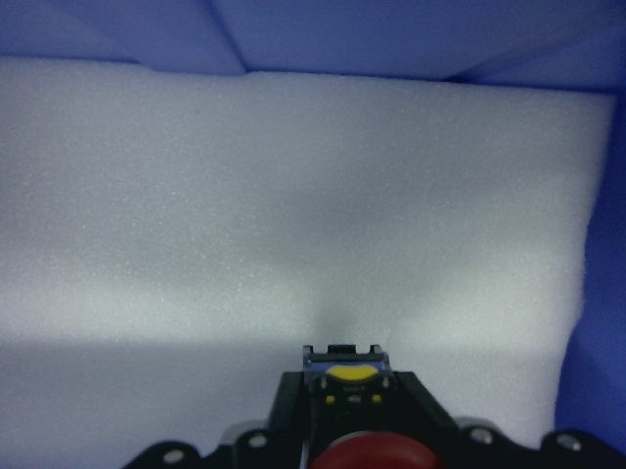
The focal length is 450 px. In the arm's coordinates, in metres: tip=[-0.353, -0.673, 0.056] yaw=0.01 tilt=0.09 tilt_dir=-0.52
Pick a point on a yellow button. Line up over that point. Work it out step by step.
Yellow button: at (342, 371)
Where the gripper would land: (336, 357)
Offset right in the image ≈ -0.003 m
Offset up in the image ≈ 0.017 m (measured in the arm's xy plane; from this camera angle, the point appears below the landing spot)
Image right, in the arm's axes = (cos(yaw), sin(yaw)) = (cos(0.01), sin(0.01)) = (1.000, 0.010)
Image up, in the arm's axes = (-sin(yaw), cos(yaw)) = (-0.010, 1.000)
Move = offset right × image right + offset up × image up = -0.003 × (1.000, 0.010) + 0.017 × (-0.010, 1.000) = (-0.003, 0.017) m
Target = tip + move = (-0.353, -0.673) + (-0.003, 0.017) = (-0.356, -0.656) m
Length of the move = √((-0.003)² + 0.017²) = 0.017 m
Lined up to begin with (within 0.02 m)? 0.017 < 0.02, so yes
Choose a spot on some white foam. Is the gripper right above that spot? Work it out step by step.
White foam: at (201, 227)
Where the gripper would land: (336, 357)
Offset right in the image ≈ -0.053 m
Offset up in the image ≈ 0.058 m
Image right, in the arm's axes = (cos(yaw), sin(yaw)) = (cos(0.01), sin(0.01)) = (1.000, 0.010)
Image up, in the arm's axes = (-sin(yaw), cos(yaw)) = (-0.010, 1.000)
Move = offset right × image right + offset up × image up = -0.053 × (1.000, 0.010) + 0.058 × (-0.010, 1.000) = (-0.054, 0.057) m
Target = tip + move = (-0.353, -0.673) + (-0.054, 0.057) = (-0.407, -0.616) m
Length of the move = √((-0.054)² + 0.057²) = 0.079 m
Lined up (within 0.02 m)? 0.079 ≥ 0.02, so no
